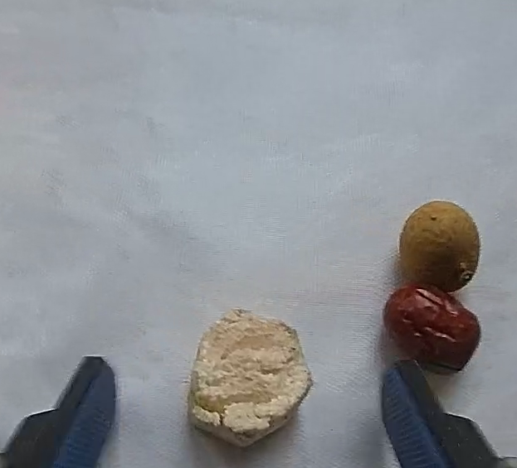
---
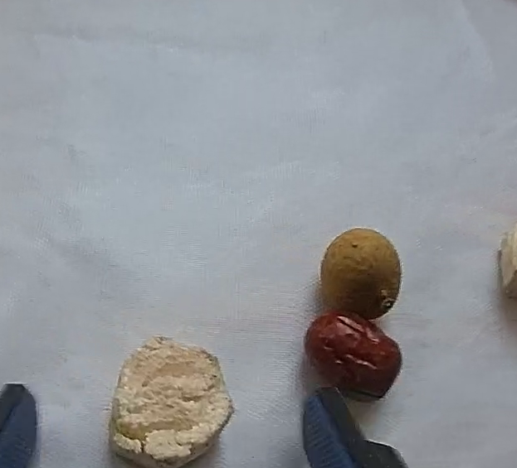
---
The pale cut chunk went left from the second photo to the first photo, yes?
no
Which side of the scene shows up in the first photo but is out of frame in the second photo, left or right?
left
